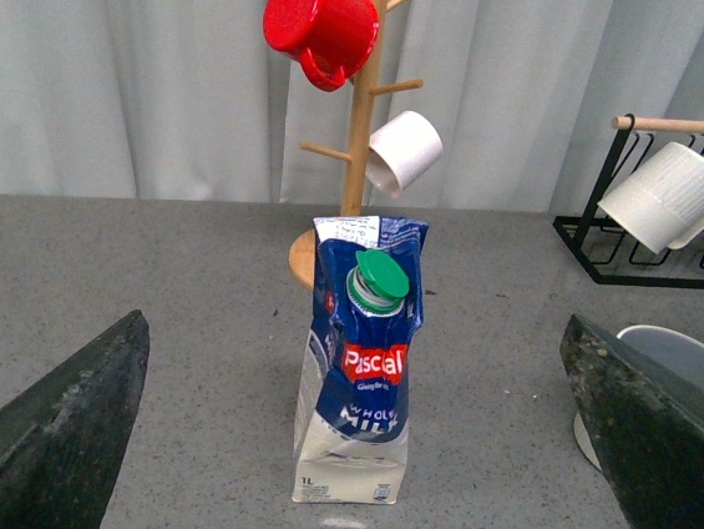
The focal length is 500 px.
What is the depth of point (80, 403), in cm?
7.3
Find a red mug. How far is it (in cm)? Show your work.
Pixel: (325, 26)
Edges: (267, 3), (368, 55)
Size in pixels = sqrt((368 - 267)**2 + (55 - 3)**2) = 114 px
Real size ~ 9.3 cm
Depth = focal length * real size / size in pixels = 500 * 9.3 / 114 = 40.8 cm
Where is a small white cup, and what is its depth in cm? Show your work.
Pixel: (406, 145)
Edges: (370, 181), (428, 122)
Size in pixels = sqrt((428 - 370)**2 + (181 - 122)**2) = 83 px
Real size ~ 8.8 cm
Depth = focal length * real size / size in pixels = 500 * 8.8 / 83 = 53.0 cm
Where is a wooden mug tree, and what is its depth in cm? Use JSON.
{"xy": [364, 80], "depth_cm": 45.8}
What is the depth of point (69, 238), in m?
0.60
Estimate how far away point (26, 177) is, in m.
0.67
